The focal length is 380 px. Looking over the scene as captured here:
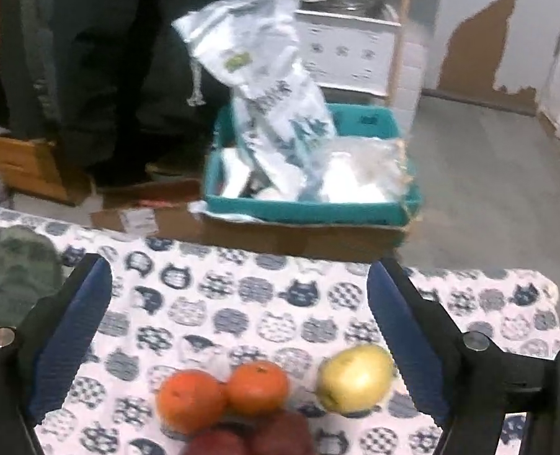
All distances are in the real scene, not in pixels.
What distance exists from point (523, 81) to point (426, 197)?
952 millimetres

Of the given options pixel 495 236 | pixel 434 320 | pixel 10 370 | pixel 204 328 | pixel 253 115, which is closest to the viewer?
pixel 10 370

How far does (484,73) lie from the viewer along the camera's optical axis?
148.4 cm

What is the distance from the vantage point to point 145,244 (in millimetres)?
469

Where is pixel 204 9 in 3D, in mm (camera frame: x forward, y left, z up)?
(490, 107, 318)

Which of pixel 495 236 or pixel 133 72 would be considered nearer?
pixel 133 72

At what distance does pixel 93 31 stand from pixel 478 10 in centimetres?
151.0

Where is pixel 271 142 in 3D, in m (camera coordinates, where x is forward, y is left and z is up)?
(0.637, 0.014, 0.143)

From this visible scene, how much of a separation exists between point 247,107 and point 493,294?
0.47m

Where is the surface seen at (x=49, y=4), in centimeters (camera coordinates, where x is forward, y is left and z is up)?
(47.6, 38.7, 36.5)

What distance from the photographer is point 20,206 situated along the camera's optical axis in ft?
3.18

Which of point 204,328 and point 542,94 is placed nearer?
point 204,328

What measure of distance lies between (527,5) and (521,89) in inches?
16.45

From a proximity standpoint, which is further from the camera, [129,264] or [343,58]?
[343,58]

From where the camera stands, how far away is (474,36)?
1.36m

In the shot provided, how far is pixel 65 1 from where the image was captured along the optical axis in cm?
46.0

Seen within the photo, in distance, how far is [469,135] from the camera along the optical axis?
141.9 centimetres

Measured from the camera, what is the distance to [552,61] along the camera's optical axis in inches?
53.63

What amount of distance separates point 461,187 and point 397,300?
125.6cm

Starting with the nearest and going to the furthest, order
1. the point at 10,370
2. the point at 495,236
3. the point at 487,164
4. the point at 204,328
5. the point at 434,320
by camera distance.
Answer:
the point at 10,370, the point at 434,320, the point at 204,328, the point at 495,236, the point at 487,164

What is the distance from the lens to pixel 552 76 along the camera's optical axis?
55.17 inches

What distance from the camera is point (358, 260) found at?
0.70 meters

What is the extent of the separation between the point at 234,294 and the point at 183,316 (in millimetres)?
65
